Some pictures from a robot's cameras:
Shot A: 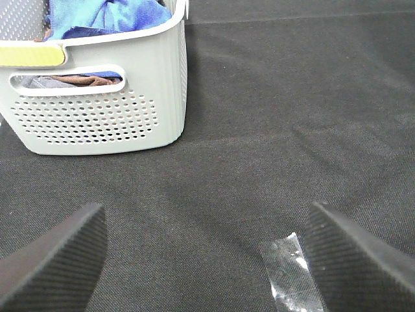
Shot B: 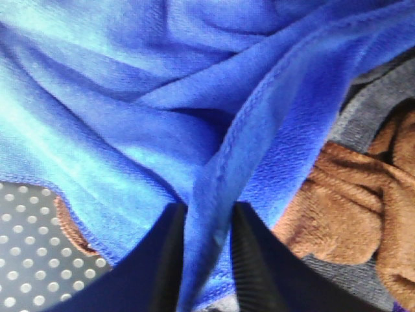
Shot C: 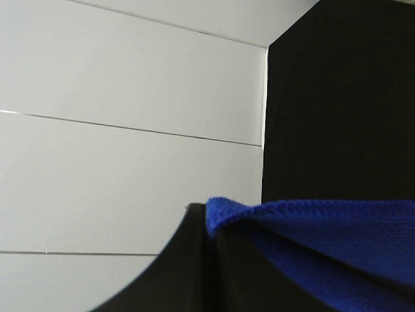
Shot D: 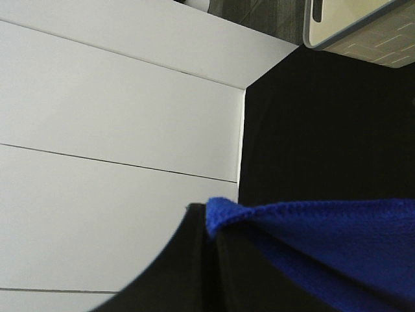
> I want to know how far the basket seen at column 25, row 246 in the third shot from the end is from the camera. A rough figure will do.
20cm.
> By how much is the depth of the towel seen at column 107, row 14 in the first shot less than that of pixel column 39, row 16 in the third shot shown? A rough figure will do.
49cm.
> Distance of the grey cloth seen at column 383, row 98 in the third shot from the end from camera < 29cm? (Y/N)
Y.
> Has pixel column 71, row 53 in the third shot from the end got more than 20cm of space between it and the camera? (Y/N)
N.
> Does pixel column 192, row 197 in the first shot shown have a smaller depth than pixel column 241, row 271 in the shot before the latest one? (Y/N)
N.
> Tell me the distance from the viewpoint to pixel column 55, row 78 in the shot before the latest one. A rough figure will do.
103cm.
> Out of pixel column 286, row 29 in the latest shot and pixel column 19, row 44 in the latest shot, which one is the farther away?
Pixel column 286, row 29 in the latest shot.
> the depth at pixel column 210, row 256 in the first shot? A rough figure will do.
36cm.
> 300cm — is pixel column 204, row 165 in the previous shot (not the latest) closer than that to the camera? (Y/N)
Y.
